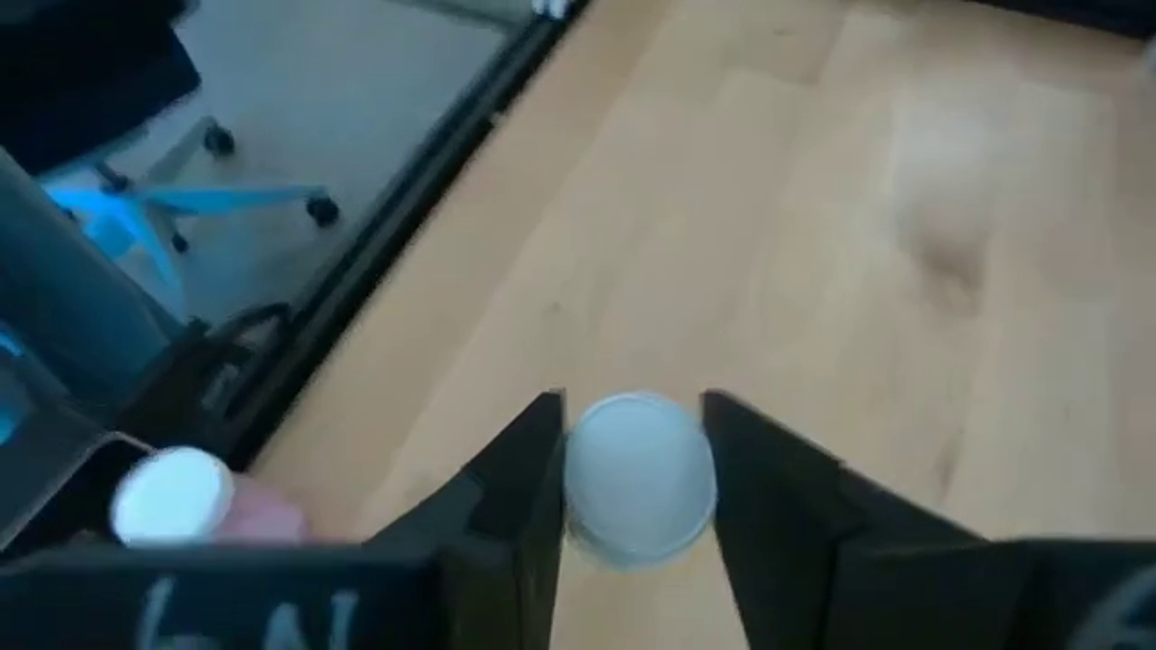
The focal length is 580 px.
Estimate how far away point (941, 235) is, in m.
0.257
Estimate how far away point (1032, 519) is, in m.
0.197
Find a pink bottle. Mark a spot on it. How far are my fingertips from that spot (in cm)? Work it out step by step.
Where the fingertips would meet: pixel (632, 415), depth ≈ 10.9 cm
Pink bottle: pixel (186, 502), depth ≈ 14.9 cm
Forward = object depth − fingertip depth = 14.9 − 10.9 = 4.0 cm
Right of the fingertips ≈ -11.1 cm
Down from the fingertips ≈ 3.0 cm
Straight-line distance = √(forward² + right² + down²) = √(4.0² + (-11.1)² + 3.0²) = 12.2 cm
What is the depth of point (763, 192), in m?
0.273
